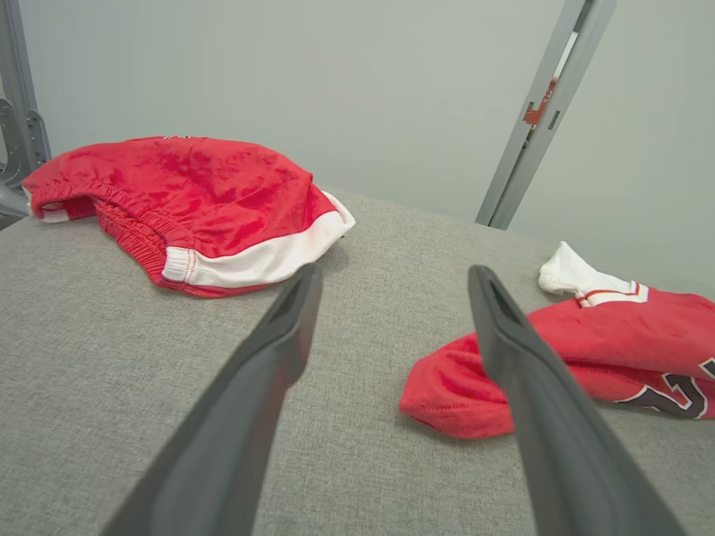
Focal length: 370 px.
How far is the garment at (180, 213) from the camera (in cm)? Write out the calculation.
Real span ≈ 25.6 cm
Opposite edges: (26, 194), (342, 234)
Apparent span = sqrt((342 - 26)^2 + (234 - 194)^2) = 319 px
Distance from the camera = focal length * real span / apparent span = 370 * 25.6 / 319 = 29.7 cm
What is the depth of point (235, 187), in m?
0.310
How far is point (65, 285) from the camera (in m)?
0.236
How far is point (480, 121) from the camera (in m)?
0.685
